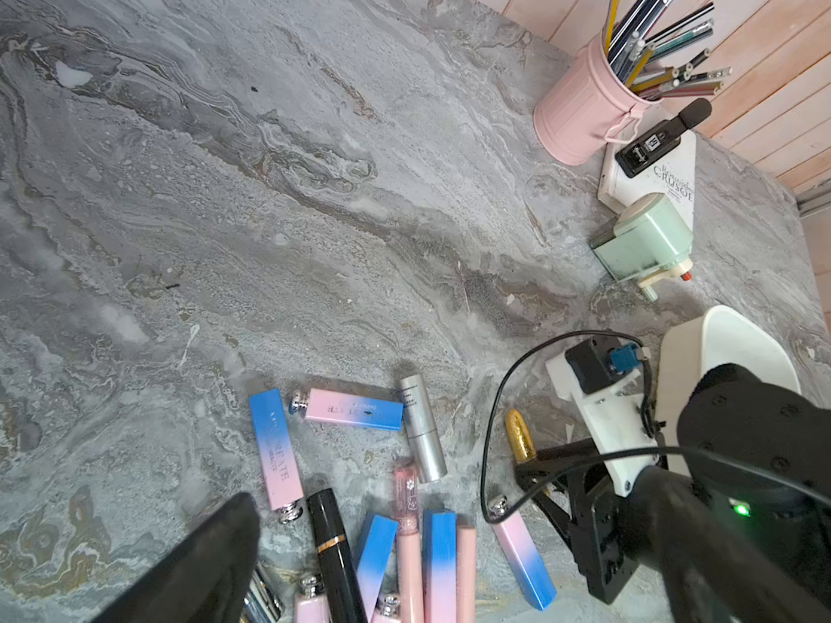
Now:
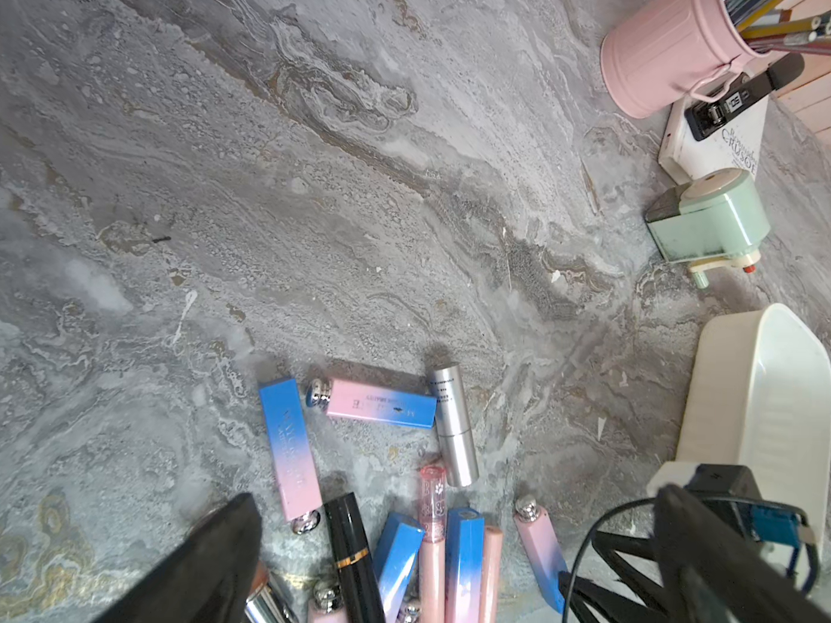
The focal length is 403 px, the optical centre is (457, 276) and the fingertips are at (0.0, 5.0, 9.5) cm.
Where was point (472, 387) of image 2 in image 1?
[439, 397]
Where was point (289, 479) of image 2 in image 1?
[274, 474]
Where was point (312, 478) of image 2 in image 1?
[294, 474]
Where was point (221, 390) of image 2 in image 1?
[218, 404]
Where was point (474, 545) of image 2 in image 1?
[446, 539]
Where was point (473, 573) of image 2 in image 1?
[448, 567]
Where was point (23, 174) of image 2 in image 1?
[73, 245]
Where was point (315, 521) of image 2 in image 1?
[298, 512]
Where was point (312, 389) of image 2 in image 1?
[293, 398]
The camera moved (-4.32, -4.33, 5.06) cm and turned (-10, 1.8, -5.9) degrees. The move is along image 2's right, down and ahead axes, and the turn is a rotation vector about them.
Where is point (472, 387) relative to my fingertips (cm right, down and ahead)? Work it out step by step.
In image 1: (439, 397)
Lens distortion: small
With the camera's turn undone = (439, 397) rotated by (10, -1.8, 5.9) degrees = (419, 321)
Shift in y = 321 − 387 = -66 px
Pixels from centre = 321 − 276 = 45 px
Depth = (focal length × move down − pixels from centre × move ahead) / shift = (403 × (-4.33) − 45 × 5.06) / (-66) = (-1744.99 − 227.7) / (-66) = -1972.69 / (-66) = 29.9 cm
Right of the camera ≈ 1.1 cm
Down from the camera ≈ 7.6 cm
From the fingertips = (right, down, depth) − fingertips = (1.1, 7.6, 29.9) − (0.0, 5.0, 9.5) = (1.1, 2.6, 20.4) cm
Is that point where the fingertips would close? no
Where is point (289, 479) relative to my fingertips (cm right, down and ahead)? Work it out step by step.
In image 1: (274, 474)
Lens distortion: small
With the camera's turn undone = (274, 474) rotated by (10, -1.8, 5.9) degrees = (255, 376)
Shift in y = 376 − 479 = -103 px
Pixels from centre = 376 − 276 = 100 px
Depth = (focal length × move down − pixels from centre × move ahead) / shift = (403 × (-4.33) − 100 × 5.06) / (-103) = (-1744.99 − 506) / (-103) = -2250.99 / (-103) = 21.9 cm
Right of the camera ≈ -9.1 cm
Down from the camera ≈ 10.2 cm
From the fingertips = (right, down, depth) − fingertips = (-9.1, 10.2, 21.9) − (0.0, 5.0, 9.5) = (-9.1, 5.2, 12.4) cm
Is that point where the fingertips would close? no
